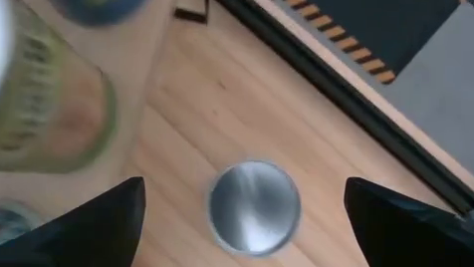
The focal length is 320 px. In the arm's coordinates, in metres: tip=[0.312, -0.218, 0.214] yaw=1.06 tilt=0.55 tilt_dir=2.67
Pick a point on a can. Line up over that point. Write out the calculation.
Can: at (10, 101)
Going straight down, the gripper lands at: (238, 192)
Offset right in the picture ≈ -0.071 m
Offset up in the picture ≈ 0.024 m
Picture right, in the arm's axes = (cos(yaw), sin(yaw)) = (cos(1.06), sin(1.06)) = (0.489, 0.872)
Picture up, in the arm's axes = (-sin(yaw), cos(yaw)) = (-0.872, 0.489)
Move = offset right × picture right + offset up × picture up = -0.071 × (0.489, 0.872) + 0.024 × (-0.872, 0.489) = (-0.056, -0.050) m
Target = tip + move = (0.312, -0.218) + (-0.056, -0.050) = (0.256, -0.268) m
Length of the move = √((-0.056)² + (-0.050)²) = 0.075 m
Already lined up (within 0.02 m)? 0.075 ≥ 0.02, so no
